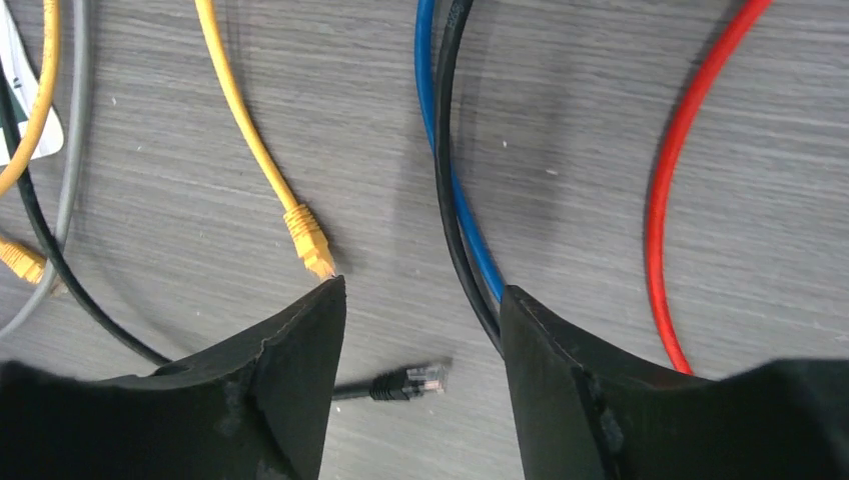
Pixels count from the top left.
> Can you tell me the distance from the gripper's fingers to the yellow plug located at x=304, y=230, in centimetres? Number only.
7.6
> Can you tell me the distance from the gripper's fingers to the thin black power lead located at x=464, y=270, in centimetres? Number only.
4.3
